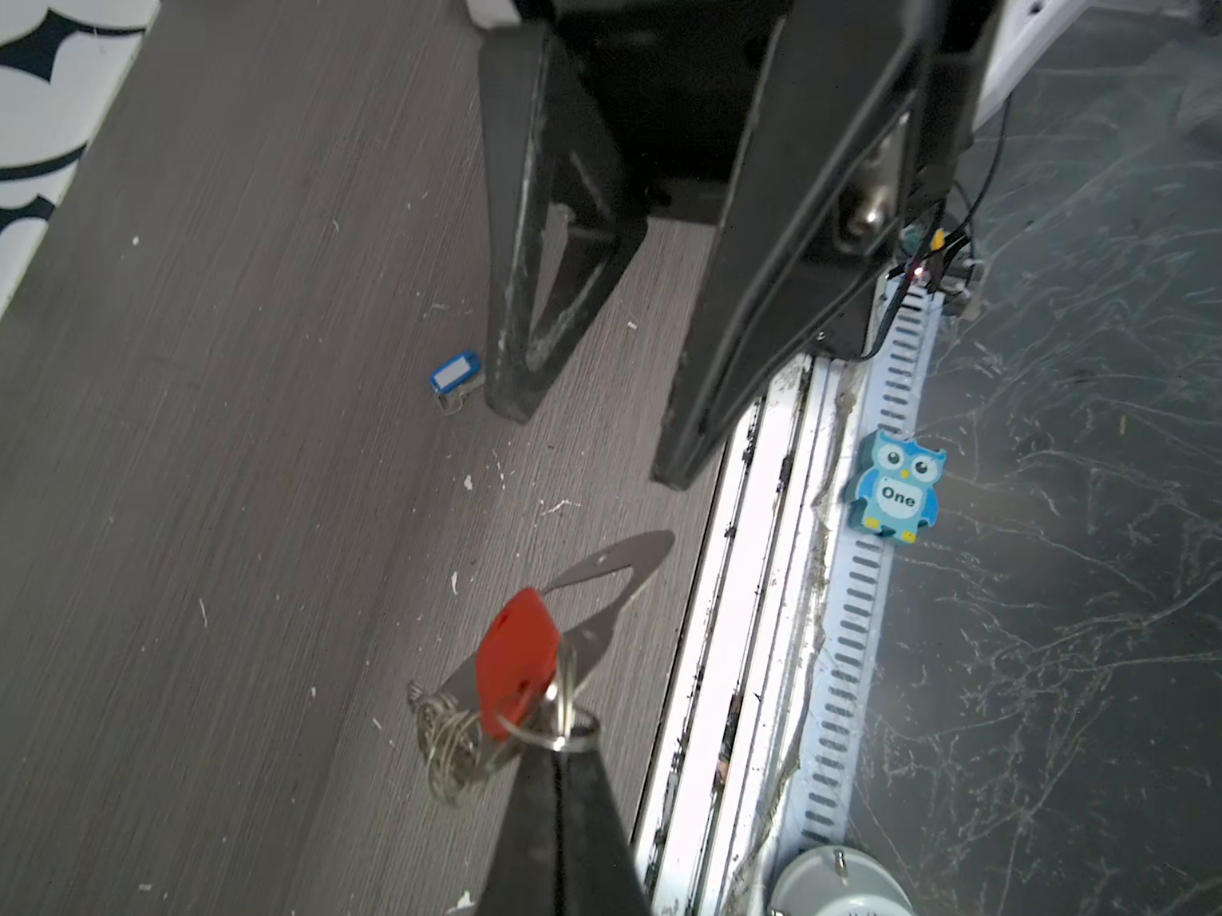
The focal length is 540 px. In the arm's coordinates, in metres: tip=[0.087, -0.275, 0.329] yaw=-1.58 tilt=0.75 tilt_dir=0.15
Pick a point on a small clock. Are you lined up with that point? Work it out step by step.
Small clock: pixel (837, 909)
Spot straight below the gripper: (552, 767)
Gap right in the image ~ 0.124 m
Gap up in the image ~ -0.123 m
Image right, in the arm's axes = (cos(yaw), sin(yaw)) = (cos(-1.58), sin(-1.58)) = (-0.009, -1.000)
Image up, in the arm's axes = (-sin(yaw), cos(yaw)) = (1.000, -0.009)
Move = gap right * image right + gap up * image up = 0.124 * (-0.009, -1.000) + (-0.123) * (1.000, -0.009) = (-0.124, -0.123) m
New position = tip + move = (0.087, -0.275) + (-0.124, -0.123) = (-0.037, -0.398) m
Length of the move = sqrt((-0.124)**2 + (-0.123)**2) = 0.175 m
Lined up (within 0.02 m)? 0.175 >= 0.02, so no
